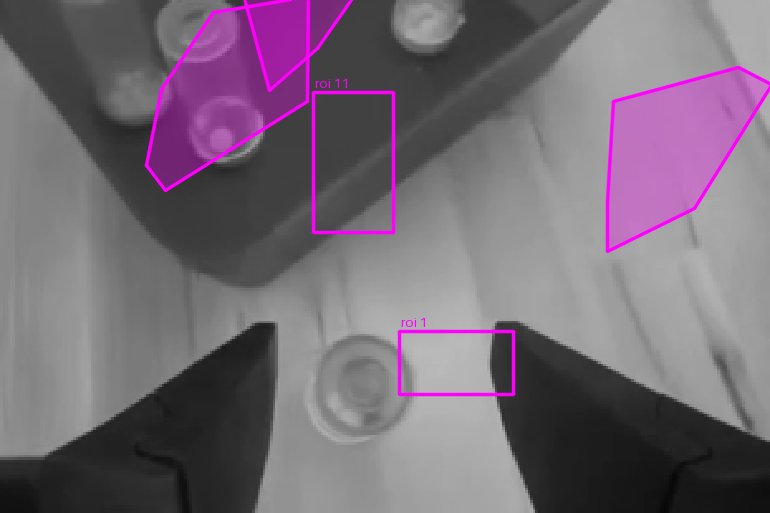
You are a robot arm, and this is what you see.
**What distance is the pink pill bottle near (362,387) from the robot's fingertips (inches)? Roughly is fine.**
1 inch

